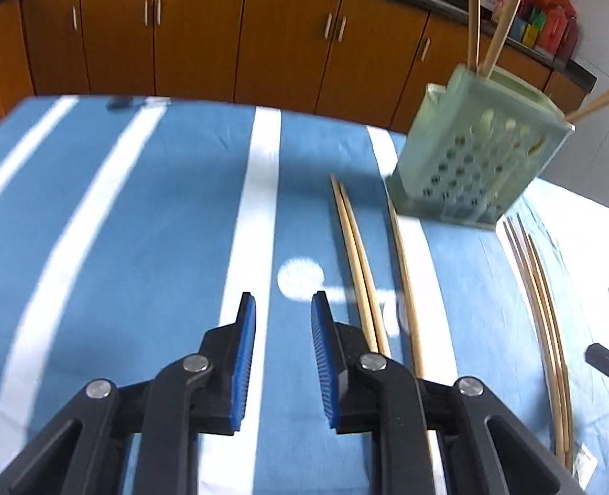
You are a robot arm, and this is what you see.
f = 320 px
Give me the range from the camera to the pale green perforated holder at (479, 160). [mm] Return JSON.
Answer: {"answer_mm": 227}
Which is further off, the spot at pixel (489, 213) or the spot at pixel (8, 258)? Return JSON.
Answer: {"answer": "spot at pixel (489, 213)"}
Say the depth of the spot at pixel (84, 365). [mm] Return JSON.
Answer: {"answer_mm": 145}
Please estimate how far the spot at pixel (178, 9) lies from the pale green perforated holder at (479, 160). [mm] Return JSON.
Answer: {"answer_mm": 1295}
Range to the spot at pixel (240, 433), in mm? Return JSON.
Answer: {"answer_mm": 148}
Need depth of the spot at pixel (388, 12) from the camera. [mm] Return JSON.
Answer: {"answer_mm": 1003}
